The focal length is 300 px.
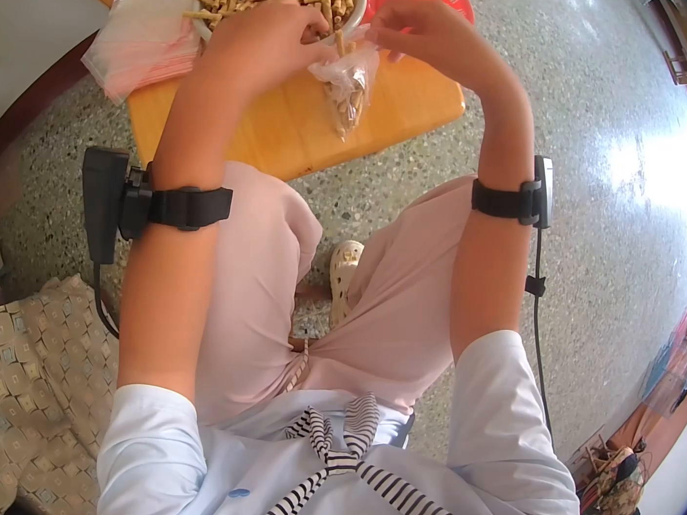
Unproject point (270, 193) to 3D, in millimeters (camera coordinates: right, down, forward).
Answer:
(-60, -54, 242)

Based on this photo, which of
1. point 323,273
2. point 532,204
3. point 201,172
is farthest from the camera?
point 323,273

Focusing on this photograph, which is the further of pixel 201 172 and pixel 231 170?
pixel 231 170

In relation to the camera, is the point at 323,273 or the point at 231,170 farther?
the point at 323,273

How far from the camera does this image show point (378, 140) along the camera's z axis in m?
0.337

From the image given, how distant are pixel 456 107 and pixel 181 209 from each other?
14.41 inches

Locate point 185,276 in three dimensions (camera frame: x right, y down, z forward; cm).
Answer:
(-10.4, 1.3, 17.9)

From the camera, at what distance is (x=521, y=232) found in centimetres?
21.8

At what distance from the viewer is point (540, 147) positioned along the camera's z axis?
2.689 ft

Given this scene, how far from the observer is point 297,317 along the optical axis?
2.677 feet

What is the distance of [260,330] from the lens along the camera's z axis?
0.277 metres

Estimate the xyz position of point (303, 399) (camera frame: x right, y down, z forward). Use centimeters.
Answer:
(-4.5, 17.7, 34.2)

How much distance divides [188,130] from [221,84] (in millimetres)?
36

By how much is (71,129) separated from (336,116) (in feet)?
2.978

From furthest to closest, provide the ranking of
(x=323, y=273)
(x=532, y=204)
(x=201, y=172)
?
(x=323, y=273) > (x=532, y=204) > (x=201, y=172)

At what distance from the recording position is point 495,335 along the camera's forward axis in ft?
0.790

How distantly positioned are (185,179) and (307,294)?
65.8cm

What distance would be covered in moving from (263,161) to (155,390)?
0.261 meters

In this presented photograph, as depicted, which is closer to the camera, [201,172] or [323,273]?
[201,172]

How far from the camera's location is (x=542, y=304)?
960 millimetres

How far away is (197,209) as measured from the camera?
0.167m

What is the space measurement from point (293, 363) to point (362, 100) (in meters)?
0.344

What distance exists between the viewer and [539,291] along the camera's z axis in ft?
0.888
